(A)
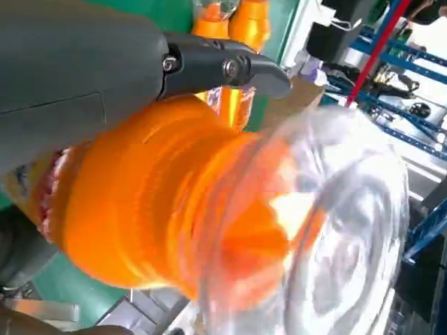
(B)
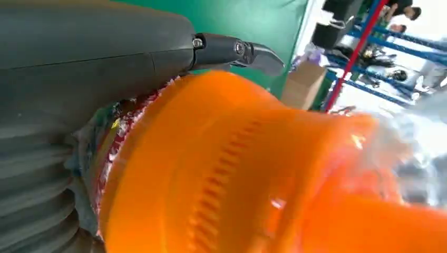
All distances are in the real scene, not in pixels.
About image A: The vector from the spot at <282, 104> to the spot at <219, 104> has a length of 45.4 centimeters.
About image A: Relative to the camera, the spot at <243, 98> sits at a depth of 61.8 centimeters.
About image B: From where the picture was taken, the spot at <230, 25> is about 44.9 centimeters away.
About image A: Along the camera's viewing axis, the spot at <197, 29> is 44.7 centimeters out.
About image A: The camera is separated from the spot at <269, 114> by 96.5 centimeters.
